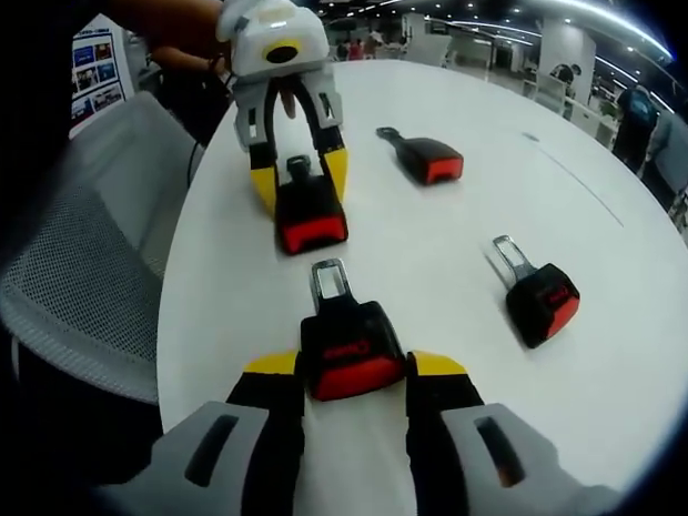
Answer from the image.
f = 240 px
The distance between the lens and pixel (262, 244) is 188 millimeters.
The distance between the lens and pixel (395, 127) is 329 millimeters.
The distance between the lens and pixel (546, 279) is 112 millimeters.
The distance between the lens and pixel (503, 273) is 148 millimeters.
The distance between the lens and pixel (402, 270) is 160 millimeters.
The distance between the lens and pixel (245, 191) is 245 millimeters.
